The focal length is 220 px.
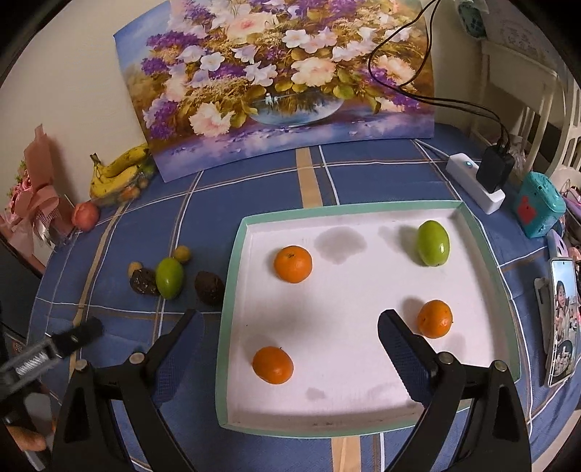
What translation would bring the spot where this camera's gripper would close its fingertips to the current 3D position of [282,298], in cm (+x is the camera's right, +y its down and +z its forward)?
(-0.8, 1.5, 9.6)

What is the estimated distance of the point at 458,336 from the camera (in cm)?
16.3

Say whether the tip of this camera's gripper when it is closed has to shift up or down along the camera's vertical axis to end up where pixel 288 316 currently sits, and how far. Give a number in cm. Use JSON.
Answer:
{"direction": "down", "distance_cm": 3.0}

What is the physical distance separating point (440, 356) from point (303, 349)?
14.6 cm

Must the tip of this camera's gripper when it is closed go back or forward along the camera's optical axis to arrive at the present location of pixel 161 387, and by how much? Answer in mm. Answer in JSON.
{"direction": "back", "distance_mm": 70}

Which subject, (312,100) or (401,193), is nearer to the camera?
(401,193)

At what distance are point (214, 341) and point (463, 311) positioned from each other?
26.7 cm

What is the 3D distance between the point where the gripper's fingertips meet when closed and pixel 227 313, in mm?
98

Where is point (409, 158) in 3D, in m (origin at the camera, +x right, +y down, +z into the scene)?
(0.207, -0.156, 0.323)

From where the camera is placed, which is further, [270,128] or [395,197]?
[270,128]

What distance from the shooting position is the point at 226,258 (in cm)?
26.9

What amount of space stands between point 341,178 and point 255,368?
271 mm

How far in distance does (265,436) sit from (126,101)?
25.17 inches

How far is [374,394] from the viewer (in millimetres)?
156

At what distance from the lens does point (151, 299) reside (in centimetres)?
25.5

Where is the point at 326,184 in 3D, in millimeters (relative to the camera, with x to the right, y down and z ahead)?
(53, -92, 304)

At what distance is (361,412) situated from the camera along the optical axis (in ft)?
0.489

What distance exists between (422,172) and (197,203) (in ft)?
1.223

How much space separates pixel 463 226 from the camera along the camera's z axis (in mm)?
221

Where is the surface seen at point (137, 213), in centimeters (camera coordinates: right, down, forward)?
(-30.7, -7.2, 37.3)

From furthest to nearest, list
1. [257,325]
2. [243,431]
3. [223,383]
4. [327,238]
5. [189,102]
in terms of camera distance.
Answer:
[189,102], [327,238], [257,325], [223,383], [243,431]

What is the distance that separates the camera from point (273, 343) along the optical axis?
0.658 ft

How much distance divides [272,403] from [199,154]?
0.420 m

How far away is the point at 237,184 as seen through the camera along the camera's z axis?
1.143 ft

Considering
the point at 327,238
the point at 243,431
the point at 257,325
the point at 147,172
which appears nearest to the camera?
the point at 243,431

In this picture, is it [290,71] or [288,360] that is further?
[290,71]

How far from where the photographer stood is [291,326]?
0.681ft
